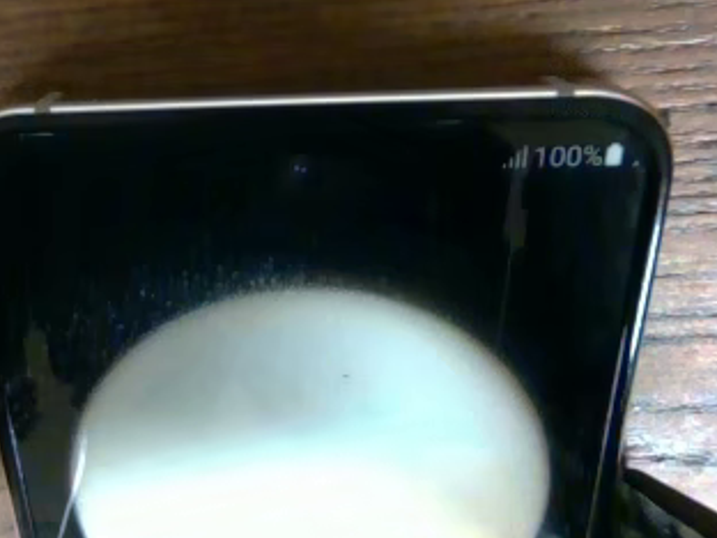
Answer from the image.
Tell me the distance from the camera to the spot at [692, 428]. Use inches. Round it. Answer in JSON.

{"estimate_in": 4}

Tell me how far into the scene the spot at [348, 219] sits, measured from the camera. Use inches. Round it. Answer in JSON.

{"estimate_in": 3}

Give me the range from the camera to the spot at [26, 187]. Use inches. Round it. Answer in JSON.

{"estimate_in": 3}

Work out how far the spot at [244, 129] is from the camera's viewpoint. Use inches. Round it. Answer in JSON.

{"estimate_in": 3}

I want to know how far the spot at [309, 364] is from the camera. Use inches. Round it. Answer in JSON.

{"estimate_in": 3}

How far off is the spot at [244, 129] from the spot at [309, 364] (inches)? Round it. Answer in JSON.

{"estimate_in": 1}

